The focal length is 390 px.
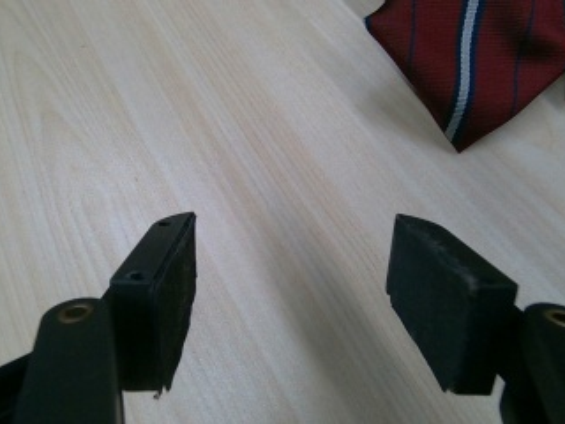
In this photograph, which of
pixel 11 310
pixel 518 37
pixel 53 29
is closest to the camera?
pixel 518 37

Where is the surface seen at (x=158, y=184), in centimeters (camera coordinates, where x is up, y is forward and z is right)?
(1.2, 16.5, -5.5)

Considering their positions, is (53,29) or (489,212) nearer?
(489,212)

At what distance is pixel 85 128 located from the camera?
177 mm

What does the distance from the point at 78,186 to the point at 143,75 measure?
0.201 feet

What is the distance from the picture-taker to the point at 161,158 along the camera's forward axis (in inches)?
6.61

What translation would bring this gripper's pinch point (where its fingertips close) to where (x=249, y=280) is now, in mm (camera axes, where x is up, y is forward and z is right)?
(-20, 39, -14)

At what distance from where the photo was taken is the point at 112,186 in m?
0.168

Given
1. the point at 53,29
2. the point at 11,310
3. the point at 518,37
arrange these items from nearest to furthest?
the point at 518,37, the point at 11,310, the point at 53,29

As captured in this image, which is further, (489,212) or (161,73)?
(161,73)

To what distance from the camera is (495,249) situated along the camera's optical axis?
0.143 meters

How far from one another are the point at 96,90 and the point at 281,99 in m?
0.092

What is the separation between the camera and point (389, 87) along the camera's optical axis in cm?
16.2

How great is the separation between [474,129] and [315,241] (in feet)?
0.234

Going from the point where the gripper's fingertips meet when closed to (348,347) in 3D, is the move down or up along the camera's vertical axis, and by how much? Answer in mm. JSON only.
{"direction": "down", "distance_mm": 43}

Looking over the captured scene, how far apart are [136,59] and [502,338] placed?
18.4cm

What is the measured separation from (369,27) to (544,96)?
2.92 inches

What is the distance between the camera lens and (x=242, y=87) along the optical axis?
0.560 feet

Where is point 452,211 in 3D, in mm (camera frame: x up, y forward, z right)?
(0, 148, 63)

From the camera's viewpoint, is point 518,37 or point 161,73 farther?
point 161,73

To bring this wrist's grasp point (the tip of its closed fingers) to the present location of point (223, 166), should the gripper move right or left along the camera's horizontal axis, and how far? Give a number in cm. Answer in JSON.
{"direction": "left", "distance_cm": 2.6}

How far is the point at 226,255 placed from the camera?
0.507ft

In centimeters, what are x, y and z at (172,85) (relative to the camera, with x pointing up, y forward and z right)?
(5.9, 17.6, -5.2)

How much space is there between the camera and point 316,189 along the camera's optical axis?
0.513ft

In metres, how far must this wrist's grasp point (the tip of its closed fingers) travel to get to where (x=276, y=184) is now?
0.050

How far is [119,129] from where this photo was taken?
17.4 cm

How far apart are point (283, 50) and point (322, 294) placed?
0.354ft
